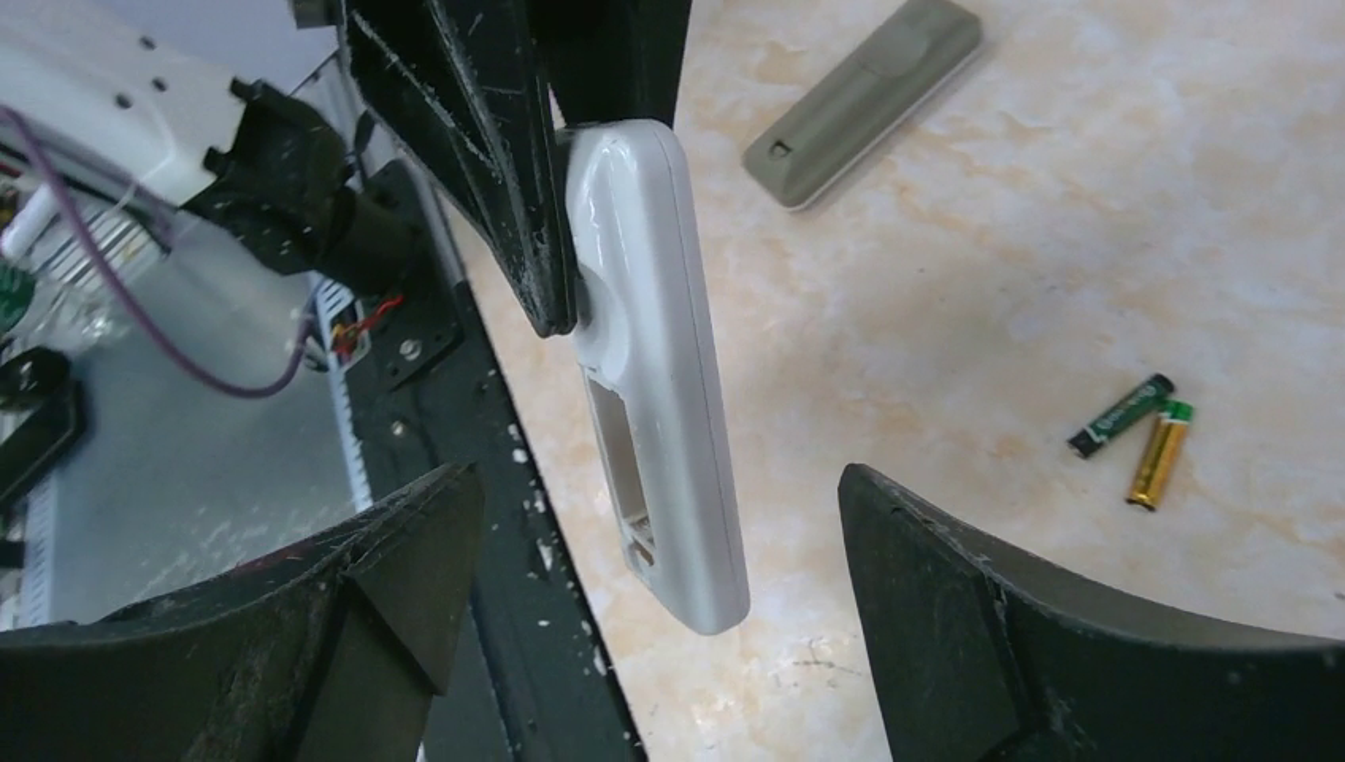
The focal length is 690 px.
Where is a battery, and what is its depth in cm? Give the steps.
Position in the image: (1174, 419)
Endpoints: (1140, 505), (1181, 402)
Apparent span = √((1181 - 1140)² + (505 - 402)²) = 111 px
Physical span ≈ 4.2 cm
Depth = focal length × physical span / apparent span = 690 × 4.2 / 111 = 26.1 cm
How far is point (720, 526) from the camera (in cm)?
16.8
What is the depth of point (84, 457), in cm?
62.3
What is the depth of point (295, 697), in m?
0.076
